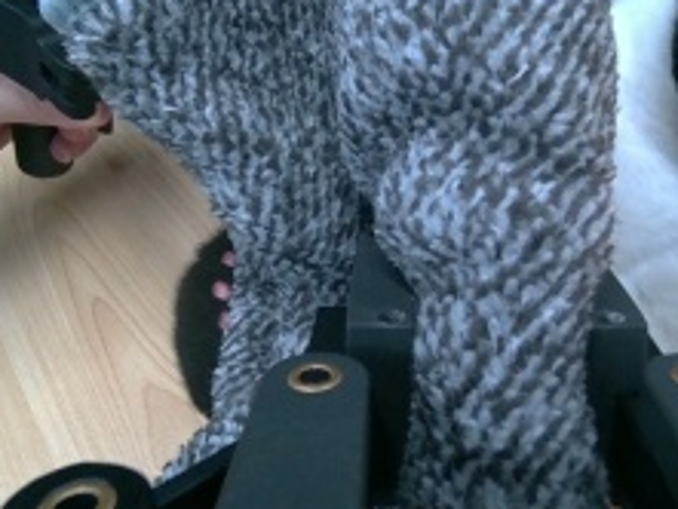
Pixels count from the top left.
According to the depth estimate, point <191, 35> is 9.8 cm from the camera.
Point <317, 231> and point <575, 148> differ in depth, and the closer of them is point <575, 148>.
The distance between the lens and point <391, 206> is 8.2 cm.
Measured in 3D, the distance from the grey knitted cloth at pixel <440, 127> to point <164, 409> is 21.8 cm.
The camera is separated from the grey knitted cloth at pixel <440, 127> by 7.8 cm.
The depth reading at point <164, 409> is 26.7 cm.
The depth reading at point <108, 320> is 30.4 cm.
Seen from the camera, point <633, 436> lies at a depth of 7.1 cm.
